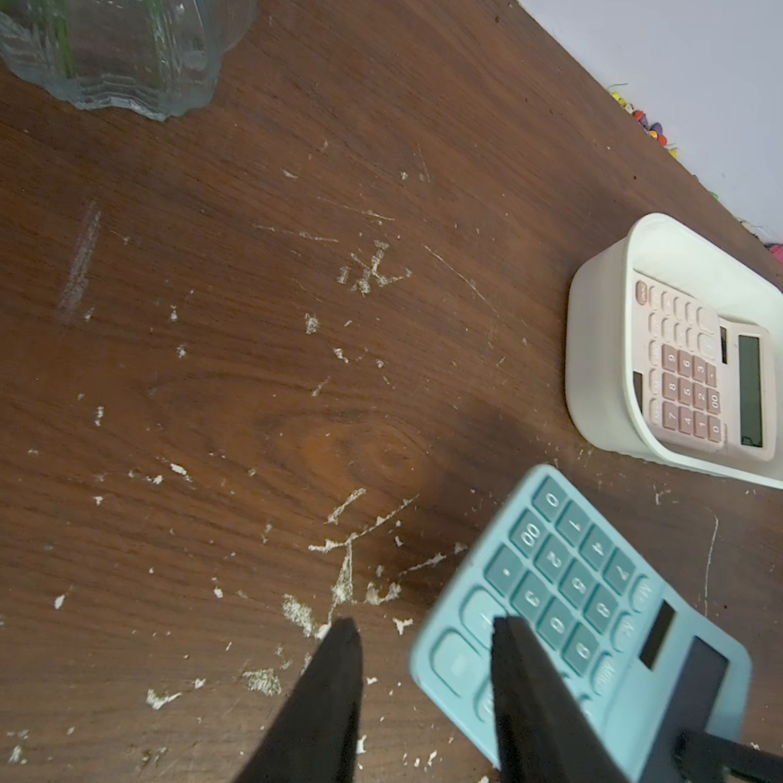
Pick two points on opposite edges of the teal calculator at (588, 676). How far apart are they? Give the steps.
Actual size ~ 12.5 cm
Opposite edges: (464, 559), (670, 754)
Size in the image = sqrt((670 - 464)**2 + (754 - 559)**2) = 284 px
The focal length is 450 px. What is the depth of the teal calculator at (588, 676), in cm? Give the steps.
Distance = focal length * actual size / size in the image = 450 * 12.5 / 284 = 19.8 cm
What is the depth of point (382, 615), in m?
0.241
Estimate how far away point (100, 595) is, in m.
0.185
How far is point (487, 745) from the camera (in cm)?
18.2
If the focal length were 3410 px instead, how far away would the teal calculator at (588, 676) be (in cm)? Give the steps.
Distance = focal length * actual size / size in the image = 3410 * 12.5 / 284 = 150.1 cm
